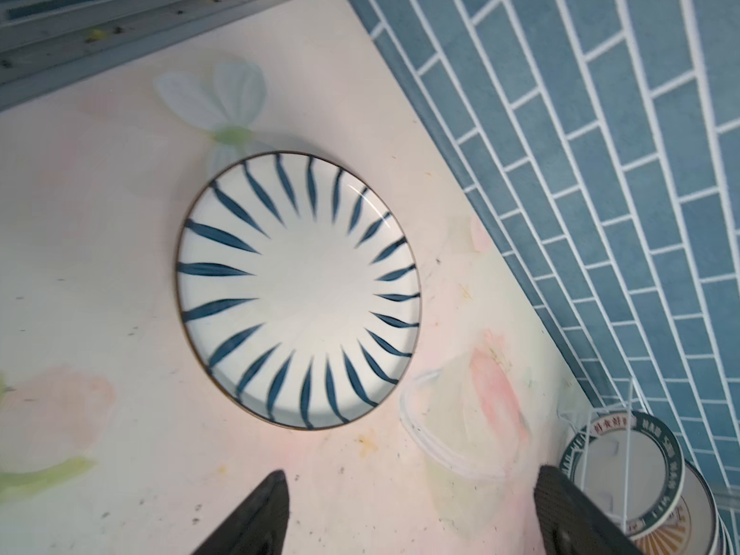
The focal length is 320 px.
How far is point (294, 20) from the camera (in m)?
0.294
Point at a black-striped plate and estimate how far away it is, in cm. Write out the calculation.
Position in the image: (297, 289)
Edge pixels: (195, 349), (402, 231)
Apparent span = sqrt((402 - 195)**2 + (349 - 231)**2) = 238 px
Actual span ~ 20.4 cm
Distance from the camera = focal length * actual span / apparent span = 320 * 20.4 / 238 = 27.4 cm
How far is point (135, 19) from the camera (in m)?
0.208
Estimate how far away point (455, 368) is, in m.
0.380
